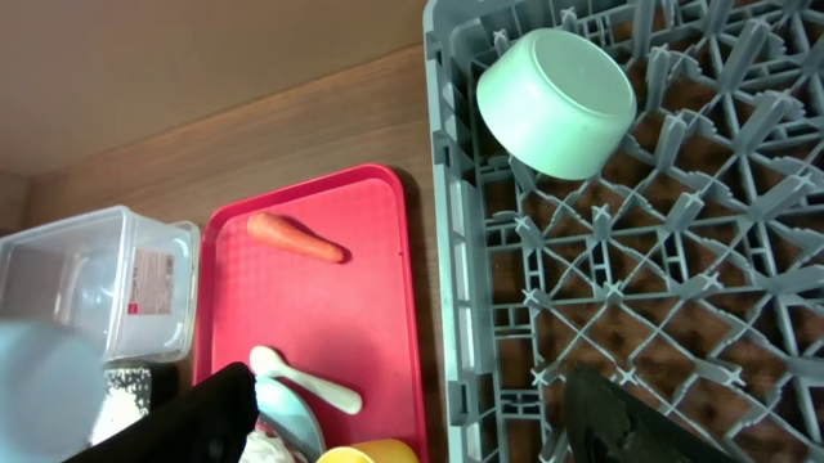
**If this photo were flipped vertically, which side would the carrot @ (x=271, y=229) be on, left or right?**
Left.

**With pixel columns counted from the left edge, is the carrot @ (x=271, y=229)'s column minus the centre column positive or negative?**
Negative.

